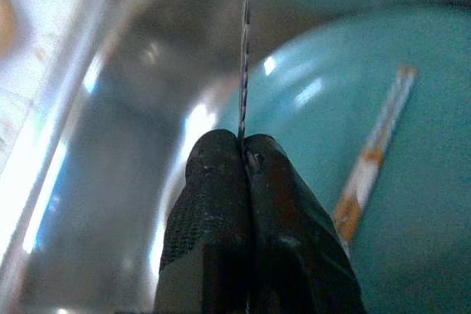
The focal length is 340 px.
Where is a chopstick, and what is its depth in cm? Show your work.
Location: (373, 157)
Endpoints: (359, 153), (382, 161)
Span in the image = √((382 - 359)² + (161 - 153)²) = 24 px
True span ≈ 1.4 cm
Depth = focal length · true span / span in the image = 340 · 1.4 / 24 = 19.8 cm
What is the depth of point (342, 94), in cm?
24.2
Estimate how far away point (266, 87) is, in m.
0.285
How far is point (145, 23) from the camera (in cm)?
34.4
